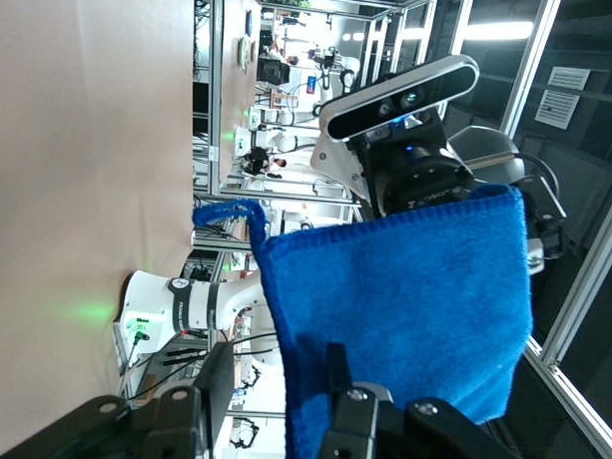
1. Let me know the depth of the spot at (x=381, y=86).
11.4 in
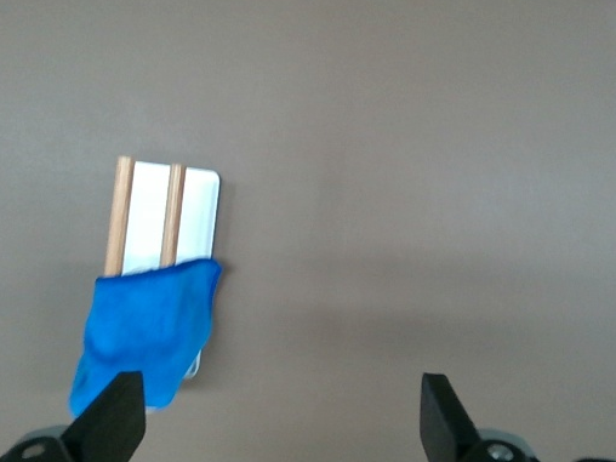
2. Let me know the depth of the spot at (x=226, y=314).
22.0 in
